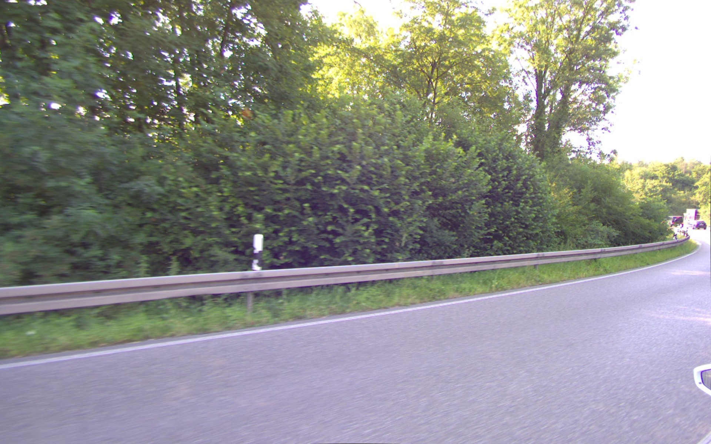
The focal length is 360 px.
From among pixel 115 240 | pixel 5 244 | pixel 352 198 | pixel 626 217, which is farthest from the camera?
pixel 626 217

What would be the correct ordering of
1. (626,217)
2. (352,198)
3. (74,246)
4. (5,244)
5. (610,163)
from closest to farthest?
1. (5,244)
2. (74,246)
3. (352,198)
4. (626,217)
5. (610,163)

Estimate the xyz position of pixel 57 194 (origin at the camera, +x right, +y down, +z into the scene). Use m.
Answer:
(-4.84, -0.47, 5.86)

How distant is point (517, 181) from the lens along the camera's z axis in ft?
39.1

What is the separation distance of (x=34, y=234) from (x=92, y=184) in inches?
72.1

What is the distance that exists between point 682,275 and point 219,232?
12.6 meters

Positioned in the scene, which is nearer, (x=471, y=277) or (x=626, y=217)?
(x=471, y=277)

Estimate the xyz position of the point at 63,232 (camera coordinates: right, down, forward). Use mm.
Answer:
(-4768, 122, 5908)

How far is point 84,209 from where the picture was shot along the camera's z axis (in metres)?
5.66

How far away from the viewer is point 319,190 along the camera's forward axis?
7.68 meters

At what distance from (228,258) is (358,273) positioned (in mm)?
2453

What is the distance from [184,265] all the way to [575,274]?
1041 centimetres

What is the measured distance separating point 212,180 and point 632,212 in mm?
19991

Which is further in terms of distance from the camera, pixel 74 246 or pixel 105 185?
pixel 105 185

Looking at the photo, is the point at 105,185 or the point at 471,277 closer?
the point at 105,185

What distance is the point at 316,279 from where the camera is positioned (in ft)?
20.8

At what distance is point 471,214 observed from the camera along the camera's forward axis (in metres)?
10.4

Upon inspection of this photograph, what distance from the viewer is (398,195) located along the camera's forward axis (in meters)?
9.22

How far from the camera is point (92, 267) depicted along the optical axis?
6105 mm

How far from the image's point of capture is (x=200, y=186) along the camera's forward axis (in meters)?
7.57

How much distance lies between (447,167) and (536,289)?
12.4ft

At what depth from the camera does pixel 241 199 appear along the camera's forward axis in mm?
7551

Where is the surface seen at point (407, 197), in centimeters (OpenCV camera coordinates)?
(117, -62, 867)
